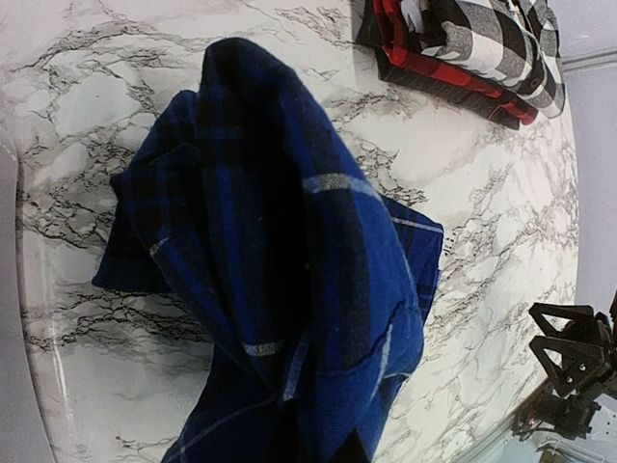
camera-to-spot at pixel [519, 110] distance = 302 mm
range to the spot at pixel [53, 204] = 158 mm
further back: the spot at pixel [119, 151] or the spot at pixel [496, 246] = the spot at pixel [496, 246]
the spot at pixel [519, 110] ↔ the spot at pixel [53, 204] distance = 440 mm
